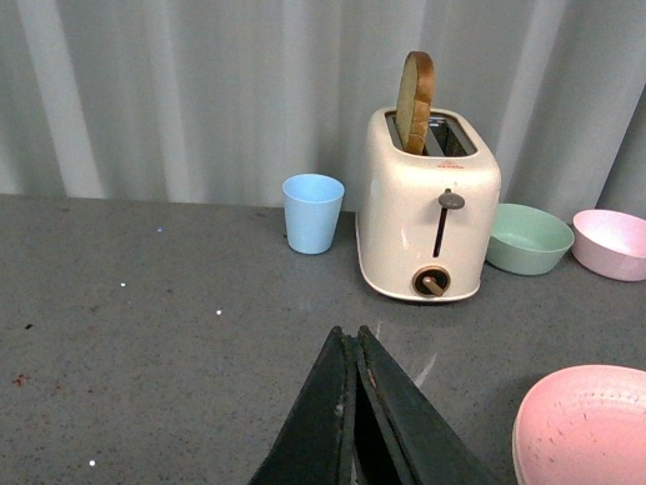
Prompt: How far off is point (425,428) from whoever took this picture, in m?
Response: 0.071 m.

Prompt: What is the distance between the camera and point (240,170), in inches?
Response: 29.5 in.

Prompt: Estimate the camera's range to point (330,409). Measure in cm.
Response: 7.4 cm.

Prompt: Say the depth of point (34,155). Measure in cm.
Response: 74.0 cm.

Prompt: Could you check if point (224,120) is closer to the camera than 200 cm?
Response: Yes.

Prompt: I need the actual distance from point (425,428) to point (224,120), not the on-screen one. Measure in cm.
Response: 68.8 cm.

